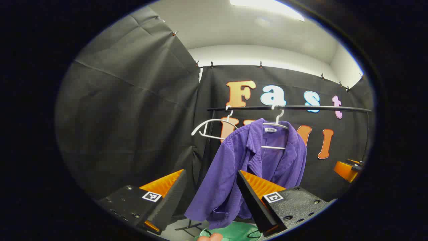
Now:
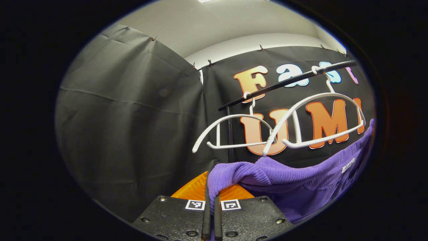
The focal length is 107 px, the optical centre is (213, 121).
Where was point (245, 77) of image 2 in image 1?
[236, 87]
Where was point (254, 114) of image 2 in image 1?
[231, 120]
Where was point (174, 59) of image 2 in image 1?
[184, 56]
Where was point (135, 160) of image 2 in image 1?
[139, 134]
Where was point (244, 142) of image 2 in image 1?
[220, 136]
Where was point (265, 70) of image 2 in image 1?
[254, 86]
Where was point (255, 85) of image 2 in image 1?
[241, 96]
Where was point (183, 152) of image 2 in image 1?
[172, 134]
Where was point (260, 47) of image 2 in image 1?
[260, 64]
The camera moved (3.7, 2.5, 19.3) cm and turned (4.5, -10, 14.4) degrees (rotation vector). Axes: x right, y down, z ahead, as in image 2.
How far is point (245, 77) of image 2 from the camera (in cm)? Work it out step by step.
In image 1: (236, 87)
Lens distortion: too large to triangulate
Depth ≈ 71.1 cm
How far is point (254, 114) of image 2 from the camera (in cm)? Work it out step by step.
In image 1: (231, 120)
Lens distortion: small
With the camera's turn undone = (231, 120) rotated by (-4.5, 10, -14.4) degrees = (251, 121)
Shift in y = 121 − 114 = 7 px, too small to triangulate
Depth ≈ 62.2 cm
